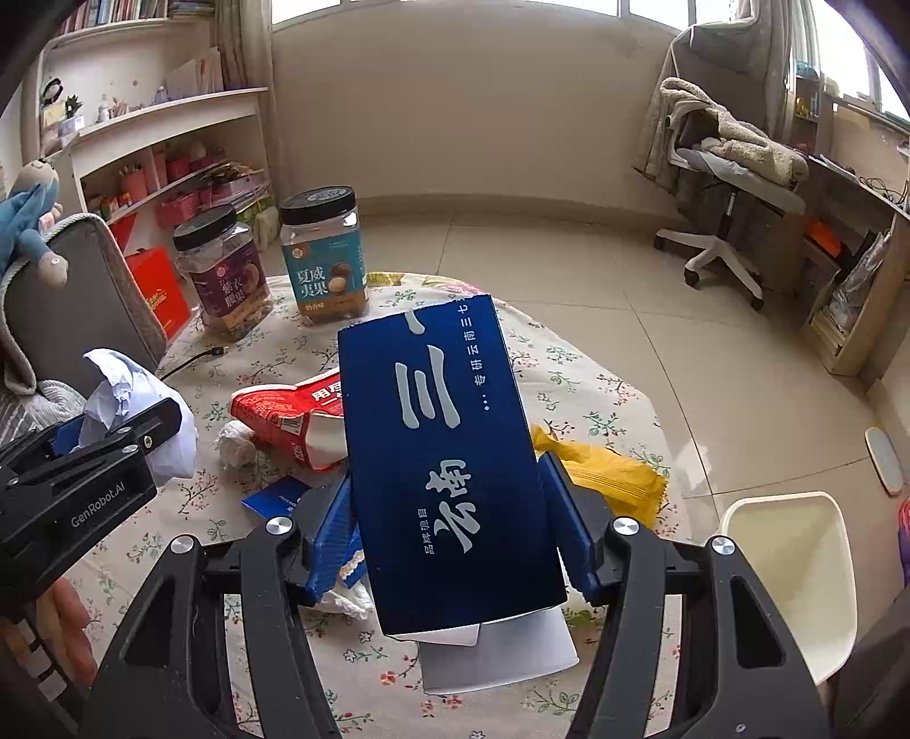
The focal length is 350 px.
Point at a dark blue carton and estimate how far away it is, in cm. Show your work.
Pixel: (444, 455)
Opposite edges: (351, 487), (532, 448)
Apparent span = √((532 − 351)² + (487 − 448)²) = 185 px
True span ≈ 5.4 cm
Depth = focal length × true span / apparent span = 350 × 5.4 / 185 = 10.2 cm
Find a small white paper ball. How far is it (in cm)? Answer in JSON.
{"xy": [236, 444], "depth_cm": 25.5}
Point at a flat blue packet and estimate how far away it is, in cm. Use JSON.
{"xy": [279, 501], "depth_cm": 22.3}
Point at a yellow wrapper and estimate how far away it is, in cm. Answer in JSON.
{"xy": [603, 472], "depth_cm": 24.5}
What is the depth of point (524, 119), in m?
1.169
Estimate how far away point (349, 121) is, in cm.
119.1
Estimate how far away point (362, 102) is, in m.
1.130
